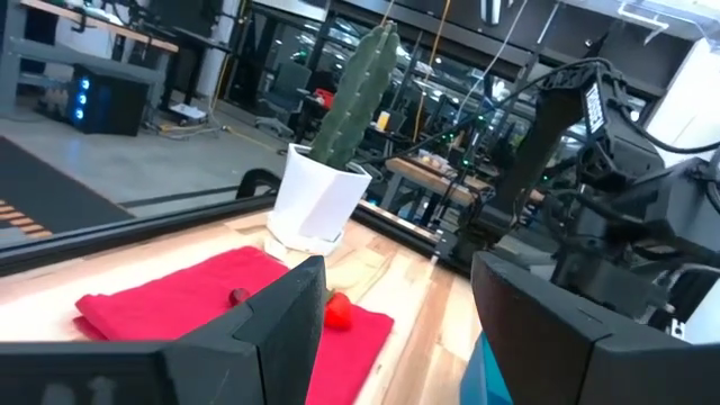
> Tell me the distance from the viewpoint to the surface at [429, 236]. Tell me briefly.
From the viewpoint of this photo, the surface at [429, 236] is 0.86 m away.
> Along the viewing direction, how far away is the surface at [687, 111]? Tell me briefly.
The surface at [687, 111] has a depth from the camera of 3.95 m.
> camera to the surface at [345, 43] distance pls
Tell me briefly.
The surface at [345, 43] sits 4.91 m from the camera.
